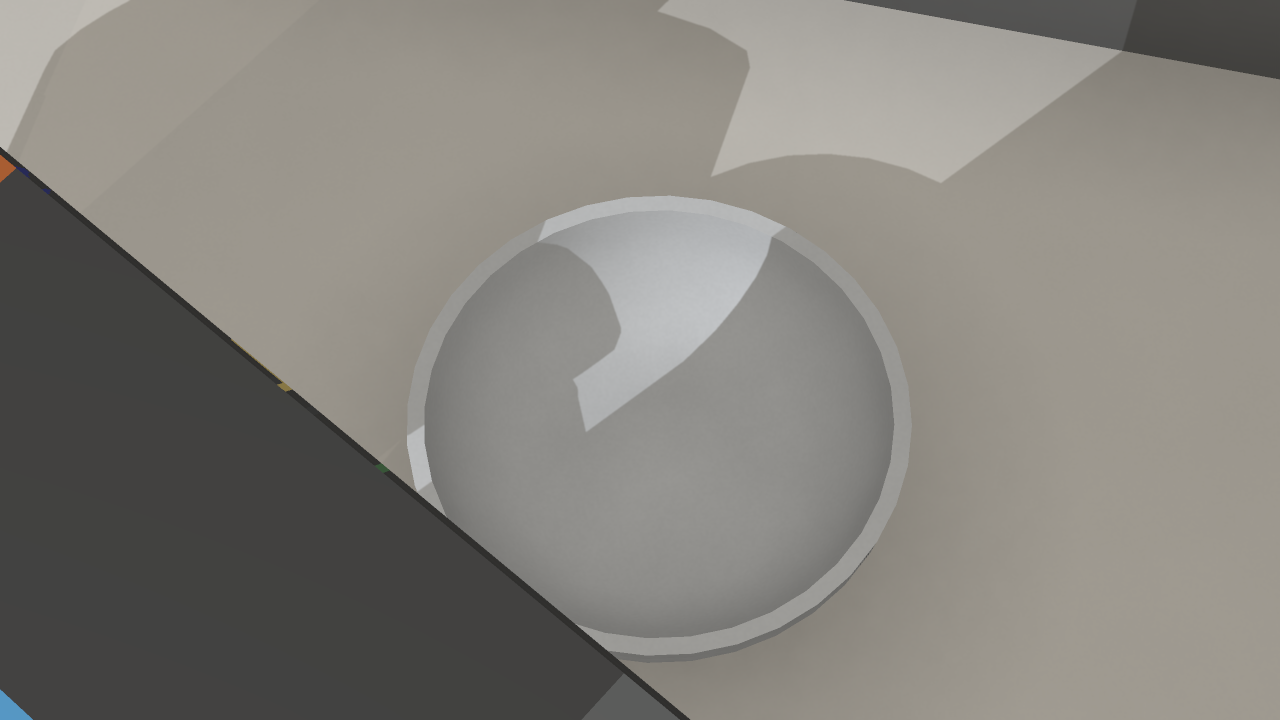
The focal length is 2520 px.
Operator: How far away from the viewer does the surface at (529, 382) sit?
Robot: Around 0.458 m
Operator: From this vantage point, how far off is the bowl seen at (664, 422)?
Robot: Around 0.458 m
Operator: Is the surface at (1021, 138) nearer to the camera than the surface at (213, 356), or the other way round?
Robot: The surface at (213, 356)
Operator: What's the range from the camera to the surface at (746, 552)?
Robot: Around 0.447 m
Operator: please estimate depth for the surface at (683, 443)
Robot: Around 0.456 m
